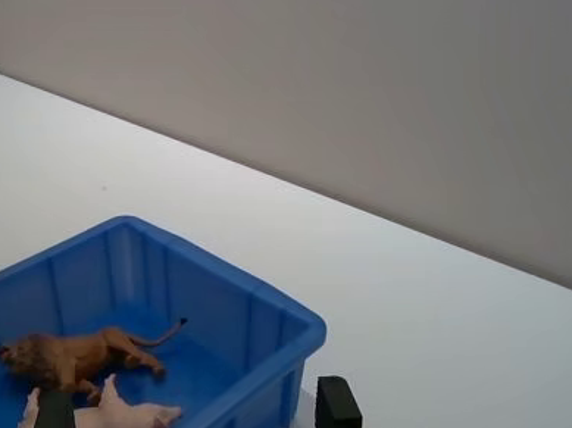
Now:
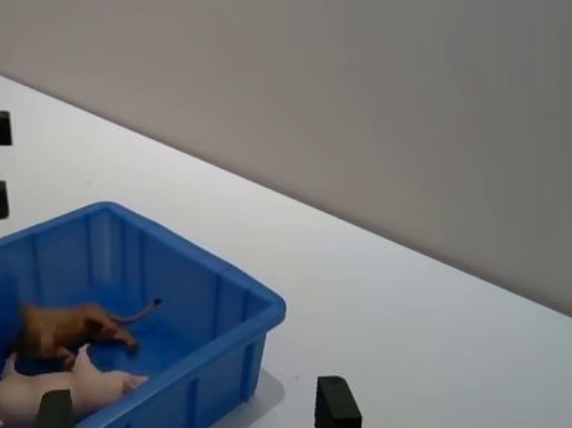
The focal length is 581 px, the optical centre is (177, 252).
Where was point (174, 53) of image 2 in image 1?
[186, 46]
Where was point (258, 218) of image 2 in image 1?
[284, 218]
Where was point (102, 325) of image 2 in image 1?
[126, 352]
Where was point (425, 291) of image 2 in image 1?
[470, 292]
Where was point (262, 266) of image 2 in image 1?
[293, 272]
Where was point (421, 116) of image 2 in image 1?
[458, 103]
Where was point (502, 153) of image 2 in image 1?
[550, 139]
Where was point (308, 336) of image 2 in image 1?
[347, 349]
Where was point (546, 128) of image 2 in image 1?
out of view
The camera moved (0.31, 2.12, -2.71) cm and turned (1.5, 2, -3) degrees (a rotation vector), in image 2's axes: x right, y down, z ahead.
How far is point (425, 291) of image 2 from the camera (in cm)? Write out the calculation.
In image 1: (470, 292)
Lens distortion: small
Corrected for the turn = (470, 292) rotated by (-1.5, -2, 3) degrees = (443, 321)
Disparity in y = 321 - 291 = 30 px
Pixels from centre = 321 - 252 = 69 px
Depth = (focal length × move down - pixels from centre × move ahead) / disparity = (581 × 2.12 - 69 × (-2.71)) / 30 = (1231.72 - (-186.99)) / 30 = 1418.71 / 30 = 47.3 cm
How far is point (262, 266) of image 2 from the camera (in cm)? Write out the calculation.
In image 1: (293, 272)
Lens distortion: small
Corrected for the turn = (293, 272) rotated by (-1.5, -2, 3) degrees = (271, 293)
Disparity in y = 293 - 266 = 27 px
Pixels from centre = 293 - 252 = 41 px
Depth = (focal length × move down - pixels from centre × move ahead) / disparity = (581 × 2.12 - 41 × (-2.71)) / 27 = (1231.72 - (-111.11)) / 27 = 1342.83 / 27 = 49.7 cm
